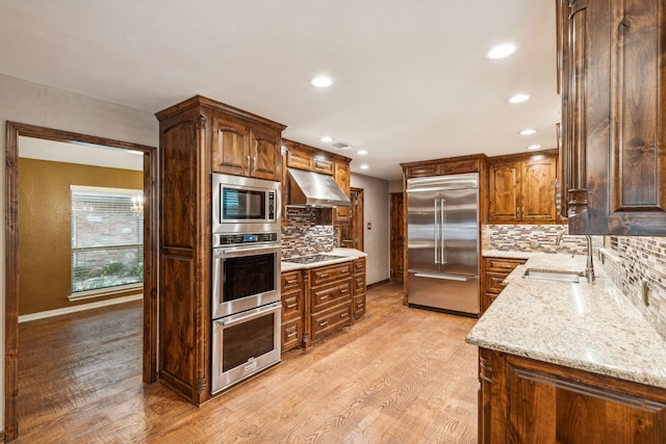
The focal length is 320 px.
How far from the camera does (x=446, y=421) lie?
2.25 m

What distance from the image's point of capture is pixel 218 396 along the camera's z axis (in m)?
2.58

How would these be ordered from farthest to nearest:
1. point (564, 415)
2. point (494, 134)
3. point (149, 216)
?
point (494, 134) > point (149, 216) > point (564, 415)

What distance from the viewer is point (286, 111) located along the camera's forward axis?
9.26ft

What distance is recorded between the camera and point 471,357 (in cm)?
332

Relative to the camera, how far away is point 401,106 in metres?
2.70

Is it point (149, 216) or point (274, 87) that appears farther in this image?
point (149, 216)

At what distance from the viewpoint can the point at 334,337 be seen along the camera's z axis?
3875 millimetres

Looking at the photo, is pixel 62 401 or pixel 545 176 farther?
pixel 545 176

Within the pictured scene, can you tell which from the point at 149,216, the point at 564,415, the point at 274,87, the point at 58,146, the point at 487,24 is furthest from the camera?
the point at 58,146

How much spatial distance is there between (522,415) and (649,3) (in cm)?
142

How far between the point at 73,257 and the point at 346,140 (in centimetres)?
475

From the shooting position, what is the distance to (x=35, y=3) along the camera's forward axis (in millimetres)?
1429

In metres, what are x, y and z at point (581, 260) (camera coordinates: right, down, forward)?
(2.97, 0.46, 3.79)

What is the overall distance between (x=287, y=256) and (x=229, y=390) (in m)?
1.85

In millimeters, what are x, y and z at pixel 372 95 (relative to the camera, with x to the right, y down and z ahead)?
(304, -989, 2463)

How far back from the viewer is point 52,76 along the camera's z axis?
2125 mm

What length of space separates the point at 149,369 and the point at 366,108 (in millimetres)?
3000

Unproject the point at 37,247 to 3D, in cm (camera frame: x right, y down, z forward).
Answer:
(-437, 39, 468)

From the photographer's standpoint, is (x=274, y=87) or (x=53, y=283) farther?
(x=53, y=283)

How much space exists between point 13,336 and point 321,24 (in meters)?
2.78

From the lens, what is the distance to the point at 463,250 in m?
4.70

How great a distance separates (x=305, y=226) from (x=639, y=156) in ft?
12.6
